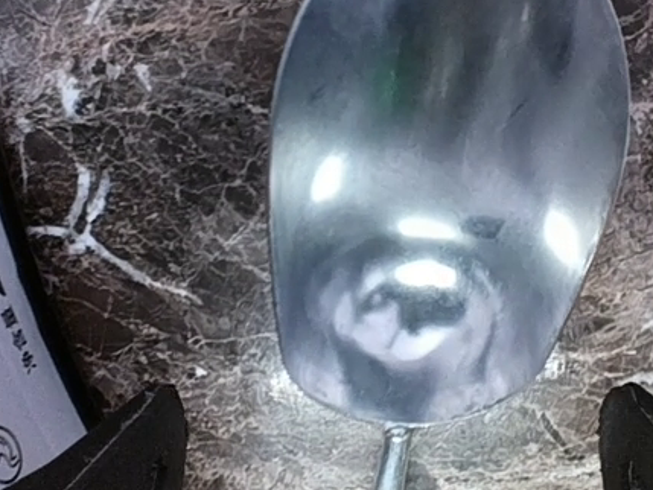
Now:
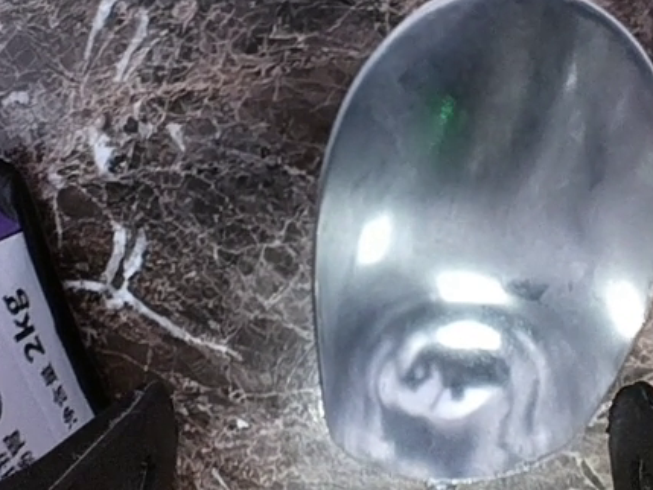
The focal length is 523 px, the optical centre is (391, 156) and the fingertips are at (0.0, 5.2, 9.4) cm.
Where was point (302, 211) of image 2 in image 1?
[264, 150]
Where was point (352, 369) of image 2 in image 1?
[308, 307]
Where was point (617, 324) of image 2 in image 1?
[571, 261]
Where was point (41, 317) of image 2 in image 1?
[4, 260]
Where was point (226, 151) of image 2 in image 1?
[191, 90]
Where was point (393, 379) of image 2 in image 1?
[350, 319]
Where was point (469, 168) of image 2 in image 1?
[425, 91]
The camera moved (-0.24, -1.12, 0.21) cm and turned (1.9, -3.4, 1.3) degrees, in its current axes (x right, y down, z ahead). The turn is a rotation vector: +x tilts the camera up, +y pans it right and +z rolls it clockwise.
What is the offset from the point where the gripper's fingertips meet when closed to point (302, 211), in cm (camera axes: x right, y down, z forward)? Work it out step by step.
Match in image 1: (264, 150)
Lens distortion: small
With the camera's turn undone = (264, 150) rotated by (-1.9, 3.4, -1.3) degrees = (297, 170)
Parallax in y = 170 - 211 = -41 px
Pixels from centre = 170 - 156 = 14 px
Depth = (focal length * move down - pixels from centre * move ahead) / parallax = (523 * (-1.12) - 14 * 0.21) / (-41) = (-585.76 - 2.94) / (-41) = -588.7 / (-41) = 14.4 cm
Right of the camera = (x - centre x) * depth / focal length = (302 - 391) * 14.4 / 523 = -2.5 cm
Down from the camera = (y - centre y) * depth / focal length = (211 - 156) * 14.4 / 523 = 1.5 cm
Offset = (right, down, depth) - fingertips = (-2.5, 1.5, 14.4) - (0.0, 5.2, 9.4) = (-2.5, -3.7, 5.0) cm
Between the fingers? no
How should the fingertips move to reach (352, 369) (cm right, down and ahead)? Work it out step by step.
Match in image 1: (308, 307)
Lens distortion: too large to triangulate
Depth ~ 9.2 cm
Right of the camera ~ -0.7 cm
Down from the camera ~ 4.0 cm
Offset = (right, down, depth) - fingertips = (-0.7, 4.0, 9.2) - (0.0, 5.2, 9.4) = (-0.7, -1.2, -0.2) cm
Between the fingers? maybe
